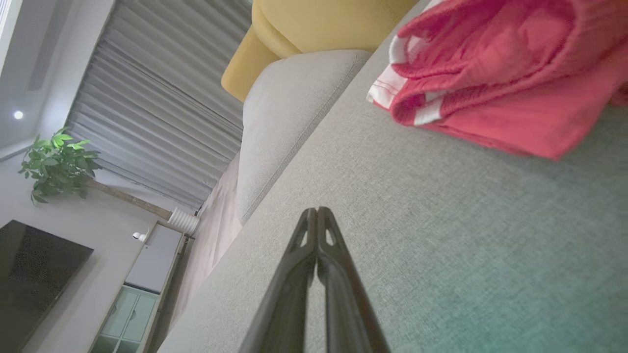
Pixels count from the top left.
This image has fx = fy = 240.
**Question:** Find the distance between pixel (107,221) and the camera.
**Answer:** 8.9 feet

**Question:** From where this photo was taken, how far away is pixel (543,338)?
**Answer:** 0.3 feet

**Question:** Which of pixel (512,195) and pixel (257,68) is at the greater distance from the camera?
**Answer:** pixel (257,68)

